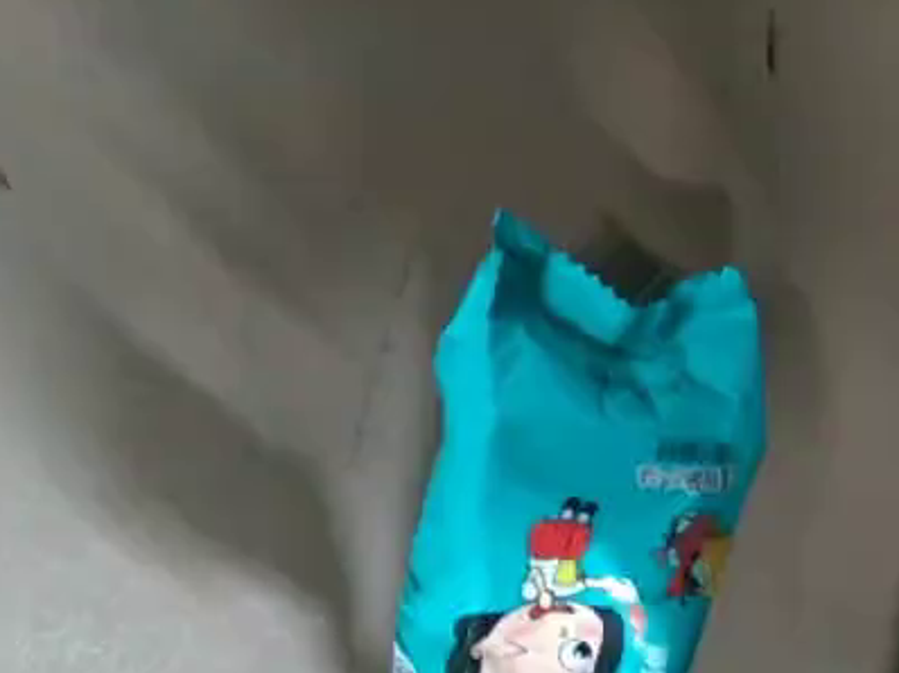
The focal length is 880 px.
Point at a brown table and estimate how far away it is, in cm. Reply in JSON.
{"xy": [105, 355], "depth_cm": 13.9}
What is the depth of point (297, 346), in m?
0.148
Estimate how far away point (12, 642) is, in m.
0.146
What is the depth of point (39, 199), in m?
0.130
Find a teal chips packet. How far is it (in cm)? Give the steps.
Pixel: (581, 590)
Edges: (408, 570), (706, 620)
Span in the image = √((706 − 408)² + (620 − 570)²) = 302 px
Real span ≈ 4.9 cm
Distance from the camera = focal length × real span ÷ span in the image = 880 × 4.9 ÷ 302 = 14.3 cm
